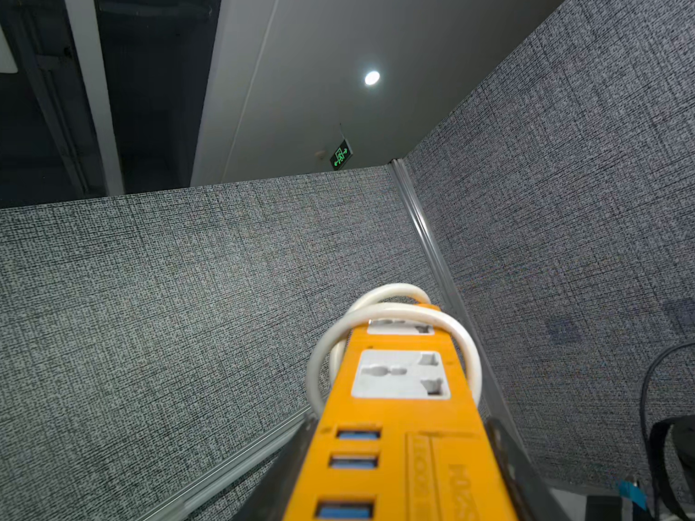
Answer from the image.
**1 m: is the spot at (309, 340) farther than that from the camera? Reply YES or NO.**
NO

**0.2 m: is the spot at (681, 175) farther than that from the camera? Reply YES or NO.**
YES

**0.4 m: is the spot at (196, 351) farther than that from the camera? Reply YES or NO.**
YES

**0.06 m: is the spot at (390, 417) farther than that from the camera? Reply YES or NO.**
YES

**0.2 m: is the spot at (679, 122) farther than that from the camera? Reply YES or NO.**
YES

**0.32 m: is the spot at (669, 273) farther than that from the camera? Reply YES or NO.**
YES

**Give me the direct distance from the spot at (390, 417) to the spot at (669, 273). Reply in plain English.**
Measured in 3D, the distance from the spot at (390, 417) to the spot at (669, 273) is 0.703 m.

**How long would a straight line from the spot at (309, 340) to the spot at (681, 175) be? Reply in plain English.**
As the crow flies, the spot at (309, 340) to the spot at (681, 175) is 0.746 m.

